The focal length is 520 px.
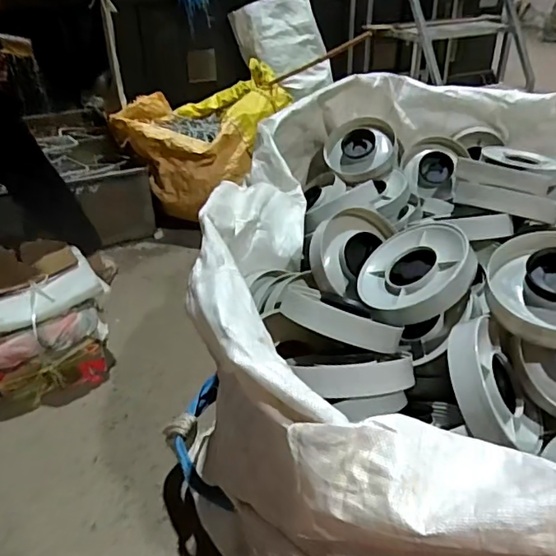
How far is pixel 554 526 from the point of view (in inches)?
13.24

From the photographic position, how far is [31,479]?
1.220 meters

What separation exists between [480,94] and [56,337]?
3.946 ft

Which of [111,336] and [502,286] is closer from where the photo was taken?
[502,286]

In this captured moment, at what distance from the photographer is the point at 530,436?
23.27 inches

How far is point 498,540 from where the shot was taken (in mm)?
349

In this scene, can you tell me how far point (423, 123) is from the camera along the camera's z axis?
1.365 metres

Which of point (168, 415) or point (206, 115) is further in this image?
point (206, 115)

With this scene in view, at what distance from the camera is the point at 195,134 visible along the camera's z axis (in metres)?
2.013

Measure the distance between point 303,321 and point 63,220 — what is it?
1107 mm

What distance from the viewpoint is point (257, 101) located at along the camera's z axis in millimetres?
1921

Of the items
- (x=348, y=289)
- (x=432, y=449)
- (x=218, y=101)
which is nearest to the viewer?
(x=432, y=449)

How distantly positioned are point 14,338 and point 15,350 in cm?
3.4

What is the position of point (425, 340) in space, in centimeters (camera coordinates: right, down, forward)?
(19.1, 8.1, 67.7)

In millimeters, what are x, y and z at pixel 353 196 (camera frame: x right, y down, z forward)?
(137, -149, 948)

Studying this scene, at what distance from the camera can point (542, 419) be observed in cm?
62.1

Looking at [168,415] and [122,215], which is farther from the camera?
[122,215]

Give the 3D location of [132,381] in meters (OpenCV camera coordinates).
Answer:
(-0.383, 0.273, 1.379)

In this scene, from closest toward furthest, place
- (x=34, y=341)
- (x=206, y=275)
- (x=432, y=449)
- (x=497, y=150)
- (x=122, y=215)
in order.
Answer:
(x=432, y=449) < (x=206, y=275) < (x=497, y=150) < (x=34, y=341) < (x=122, y=215)

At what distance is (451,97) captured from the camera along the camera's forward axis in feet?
4.332

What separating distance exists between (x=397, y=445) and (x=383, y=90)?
41.53 inches

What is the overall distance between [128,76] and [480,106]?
1.812 meters

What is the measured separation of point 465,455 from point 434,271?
0.981 ft
